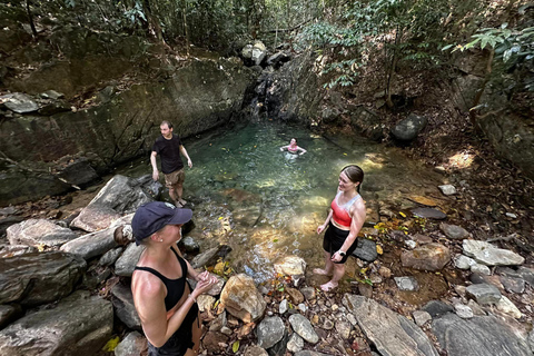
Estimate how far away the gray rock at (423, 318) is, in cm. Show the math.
Endpoints: (413, 317), (431, 317)
Physical size ≈ 24.3 cm
Size in pixels = 431 − 413 = 18 px
Focal length ≈ 210 px
Depth = focal length × physical size / size in pixels = 210 × 24.3 / 18 = 283.5 cm
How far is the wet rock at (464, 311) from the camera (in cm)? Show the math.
Endpoints: (454, 308), (474, 314)
Physical size ≈ 27.1 cm
Size in pixels = √((474 − 454)² + (314 − 308)²) = 21 px
Depth = focal length × physical size / size in pixels = 210 × 27.1 / 21 = 271.0 cm
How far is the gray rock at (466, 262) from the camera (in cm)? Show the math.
Endpoints: (455, 255), (476, 263)
Physical size ≈ 35.6 cm
Size in pixels = √((476 − 455)² + (263 − 255)²) = 22 px
Depth = focal length × physical size / size in pixels = 210 × 35.6 / 22 = 339.8 cm
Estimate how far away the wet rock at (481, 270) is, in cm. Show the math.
Endpoints: (470, 267), (491, 272)
Physical size ≈ 33.4 cm
Size in pixels = √((491 − 470)² + (272 − 267)²) = 22 px
Depth = focal length × physical size / size in pixels = 210 × 33.4 / 22 = 318.8 cm
